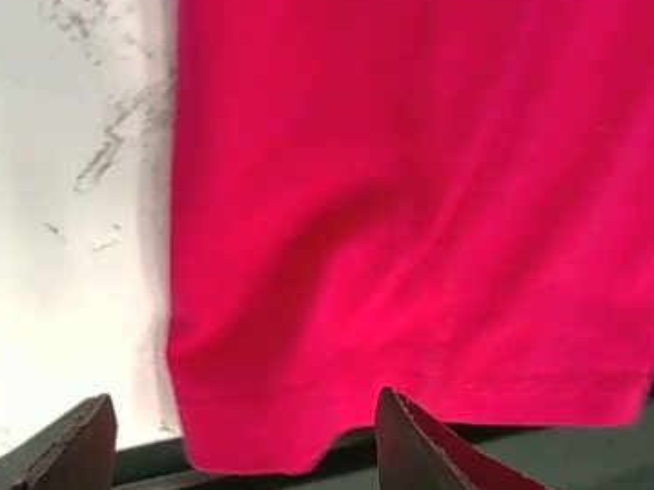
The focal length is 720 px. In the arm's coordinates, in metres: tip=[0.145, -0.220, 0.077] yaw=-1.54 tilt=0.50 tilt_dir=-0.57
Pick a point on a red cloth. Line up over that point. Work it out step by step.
Red cloth: pixel (463, 102)
Where the gripper would land: (174, 287)
Error right in the image ≈ 0.086 m
Error up in the image ≈ 0.048 m
Image right, in the arm's axes = (cos(yaw), sin(yaw)) = (cos(-1.54), sin(-1.54)) = (0.031, -1.000)
Image up, in the arm's axes = (-sin(yaw), cos(yaw)) = (1.000, 0.031)
Move = error right * image right + error up * image up = 0.086 * (0.031, -1.000) + 0.048 * (1.000, 0.031) = (0.051, -0.085) m
New position = tip + move = (0.145, -0.220) + (0.051, -0.085) = (0.196, -0.305) m
Length of the move = sqrt(0.051^2 + (-0.085)^2) = 0.099 m
Already lined up (within 0.02 m)? 0.099 >= 0.02, so no
